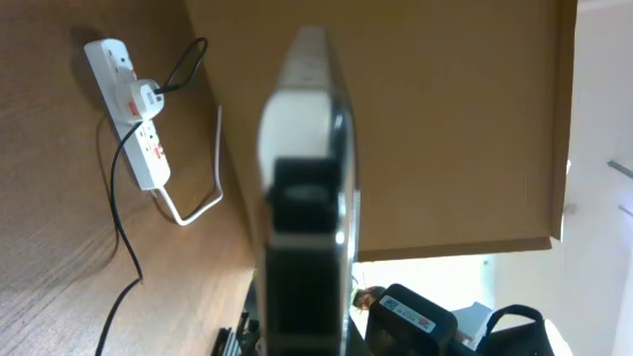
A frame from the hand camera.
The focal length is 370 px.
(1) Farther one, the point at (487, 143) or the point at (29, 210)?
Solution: the point at (487, 143)
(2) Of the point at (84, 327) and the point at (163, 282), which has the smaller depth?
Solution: the point at (84, 327)
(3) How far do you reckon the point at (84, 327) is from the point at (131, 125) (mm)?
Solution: about 256 mm
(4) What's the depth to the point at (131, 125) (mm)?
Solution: about 500 mm
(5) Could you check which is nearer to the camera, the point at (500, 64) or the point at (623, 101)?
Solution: the point at (500, 64)
